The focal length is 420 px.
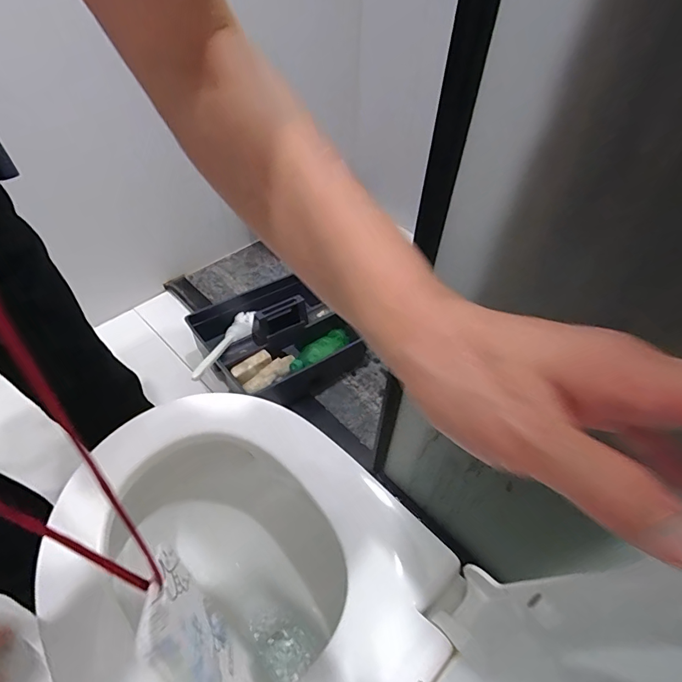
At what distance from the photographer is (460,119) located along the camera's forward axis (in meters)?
0.378

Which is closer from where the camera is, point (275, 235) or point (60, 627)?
point (275, 235)

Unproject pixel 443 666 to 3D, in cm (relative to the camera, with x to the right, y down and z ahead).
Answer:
(9.5, 30.1, 39.0)

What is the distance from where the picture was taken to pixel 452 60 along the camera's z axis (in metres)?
0.343

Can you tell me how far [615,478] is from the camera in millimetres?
126

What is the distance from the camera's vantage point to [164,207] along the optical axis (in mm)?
1419

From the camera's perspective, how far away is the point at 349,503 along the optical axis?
523 millimetres

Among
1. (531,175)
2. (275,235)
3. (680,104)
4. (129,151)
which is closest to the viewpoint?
(275,235)

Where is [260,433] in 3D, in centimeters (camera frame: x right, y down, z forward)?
(-11.0, 12.6, 57.5)

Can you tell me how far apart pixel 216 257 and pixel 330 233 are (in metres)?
1.312

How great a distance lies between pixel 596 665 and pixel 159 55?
430mm

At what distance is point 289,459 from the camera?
21.73 inches

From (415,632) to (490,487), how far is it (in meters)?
0.265

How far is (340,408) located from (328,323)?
0.232 meters

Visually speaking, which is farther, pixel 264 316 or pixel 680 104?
pixel 264 316

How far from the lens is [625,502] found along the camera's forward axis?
0.125 metres

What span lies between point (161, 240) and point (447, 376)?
145.7cm

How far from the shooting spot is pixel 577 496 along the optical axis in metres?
0.129

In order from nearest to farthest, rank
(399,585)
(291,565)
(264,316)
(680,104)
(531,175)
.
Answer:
(680,104), (531,175), (399,585), (291,565), (264,316)

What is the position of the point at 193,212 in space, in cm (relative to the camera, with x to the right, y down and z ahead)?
(-50.2, -43.7, 143.7)

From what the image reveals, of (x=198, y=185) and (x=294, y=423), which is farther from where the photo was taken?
(x=198, y=185)

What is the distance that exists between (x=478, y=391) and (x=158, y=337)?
122.9 cm

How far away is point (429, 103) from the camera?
0.384 m
